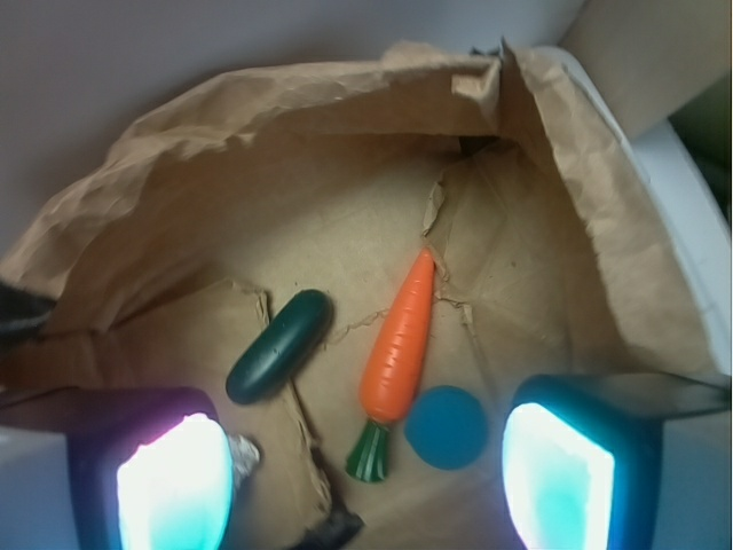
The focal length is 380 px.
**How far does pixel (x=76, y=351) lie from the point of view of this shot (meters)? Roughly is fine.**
Roughly 0.18 m.

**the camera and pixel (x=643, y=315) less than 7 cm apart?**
No.

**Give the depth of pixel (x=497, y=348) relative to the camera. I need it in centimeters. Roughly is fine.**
20 cm from the camera.

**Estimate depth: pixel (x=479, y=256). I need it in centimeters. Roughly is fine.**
Around 21 cm.

